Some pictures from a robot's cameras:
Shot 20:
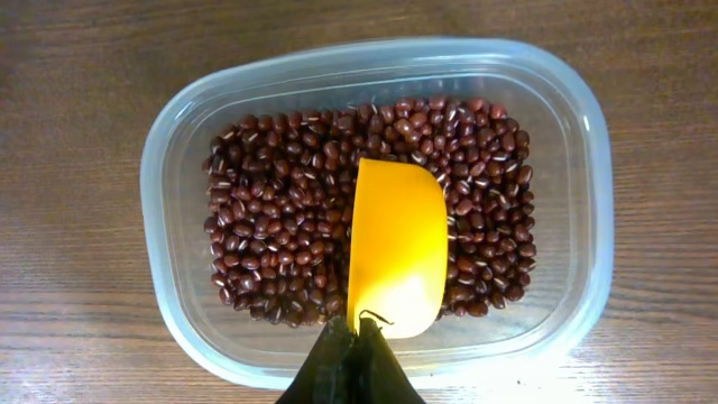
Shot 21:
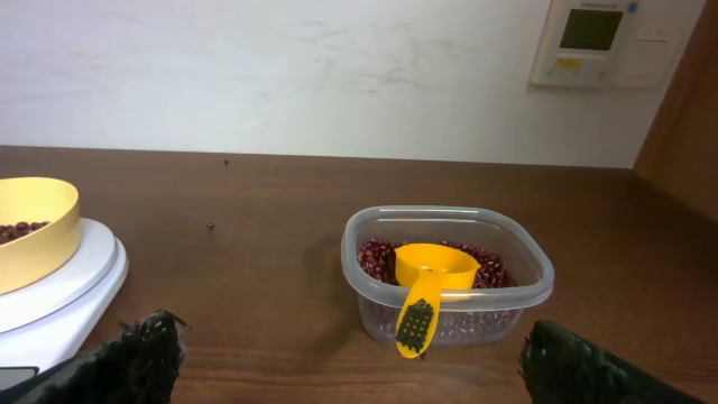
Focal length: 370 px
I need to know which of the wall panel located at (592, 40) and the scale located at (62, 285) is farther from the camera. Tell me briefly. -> That's the wall panel.
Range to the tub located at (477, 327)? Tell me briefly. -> Somewhere near 27.8 cm.
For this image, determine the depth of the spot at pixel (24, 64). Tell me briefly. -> The depth is 52.7 cm.
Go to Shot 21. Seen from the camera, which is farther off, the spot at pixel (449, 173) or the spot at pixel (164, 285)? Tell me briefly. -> The farther one is the spot at pixel (449, 173).
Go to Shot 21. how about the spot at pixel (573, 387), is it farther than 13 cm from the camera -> No
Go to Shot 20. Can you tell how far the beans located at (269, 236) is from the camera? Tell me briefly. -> Depth: 15.5 cm.
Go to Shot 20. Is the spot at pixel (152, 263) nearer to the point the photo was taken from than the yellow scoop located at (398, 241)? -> No
